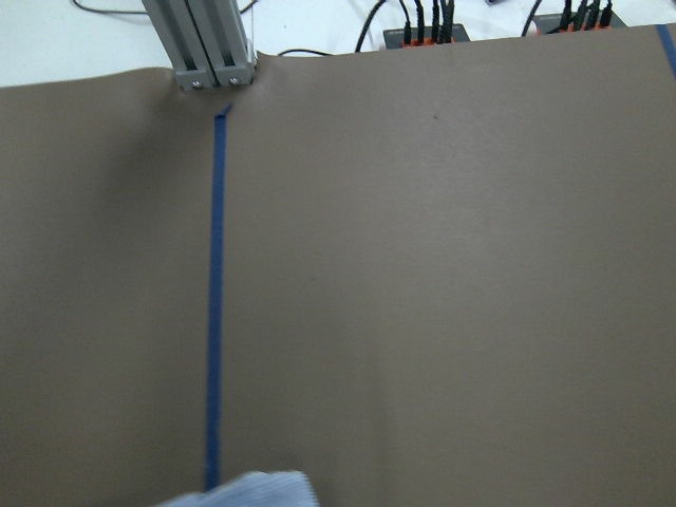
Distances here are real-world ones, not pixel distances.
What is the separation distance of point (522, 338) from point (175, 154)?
31.2 cm

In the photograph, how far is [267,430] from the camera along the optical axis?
331mm

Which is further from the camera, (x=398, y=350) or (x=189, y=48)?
(x=189, y=48)

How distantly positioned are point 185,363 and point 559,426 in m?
0.26

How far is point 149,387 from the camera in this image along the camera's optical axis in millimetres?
345

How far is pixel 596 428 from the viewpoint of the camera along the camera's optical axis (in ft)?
1.06

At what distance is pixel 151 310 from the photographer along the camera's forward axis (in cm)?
36.6

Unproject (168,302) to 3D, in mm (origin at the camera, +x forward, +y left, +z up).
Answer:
(368, 129, -38)

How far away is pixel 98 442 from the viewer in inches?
13.12

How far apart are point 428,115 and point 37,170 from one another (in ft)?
1.10

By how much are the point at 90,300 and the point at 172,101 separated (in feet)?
0.61

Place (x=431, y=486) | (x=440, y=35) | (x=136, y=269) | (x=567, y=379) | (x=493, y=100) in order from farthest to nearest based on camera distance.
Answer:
(x=440, y=35) → (x=493, y=100) → (x=136, y=269) → (x=567, y=379) → (x=431, y=486)

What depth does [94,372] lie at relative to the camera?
1.150ft

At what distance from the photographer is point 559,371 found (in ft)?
1.11

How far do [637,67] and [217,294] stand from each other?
40.9cm

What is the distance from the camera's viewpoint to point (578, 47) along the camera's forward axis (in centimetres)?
43.9

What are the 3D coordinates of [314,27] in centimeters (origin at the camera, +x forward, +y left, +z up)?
(59.9, 3.1, 27.5)

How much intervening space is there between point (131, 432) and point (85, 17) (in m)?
0.54

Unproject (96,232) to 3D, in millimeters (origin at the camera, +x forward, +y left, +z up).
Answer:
(391, 194, 15)

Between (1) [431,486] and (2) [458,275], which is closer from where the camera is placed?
(1) [431,486]

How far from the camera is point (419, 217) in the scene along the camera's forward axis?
15.15 inches

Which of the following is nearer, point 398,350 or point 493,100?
point 398,350

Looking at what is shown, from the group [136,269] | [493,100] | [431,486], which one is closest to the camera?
[431,486]
